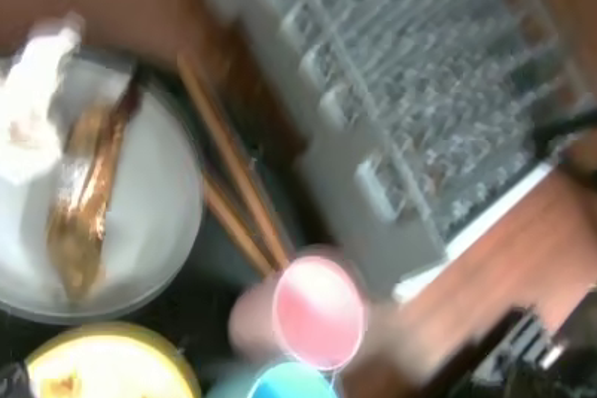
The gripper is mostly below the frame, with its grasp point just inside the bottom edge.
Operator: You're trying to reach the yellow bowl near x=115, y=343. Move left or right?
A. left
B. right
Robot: A
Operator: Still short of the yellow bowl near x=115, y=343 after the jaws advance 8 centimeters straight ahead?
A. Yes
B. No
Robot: A
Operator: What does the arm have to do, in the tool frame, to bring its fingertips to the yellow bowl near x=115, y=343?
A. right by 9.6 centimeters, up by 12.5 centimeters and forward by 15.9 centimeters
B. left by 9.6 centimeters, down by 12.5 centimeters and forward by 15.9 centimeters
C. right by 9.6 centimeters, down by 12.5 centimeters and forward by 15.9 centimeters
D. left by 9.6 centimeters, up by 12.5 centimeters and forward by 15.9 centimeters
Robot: B
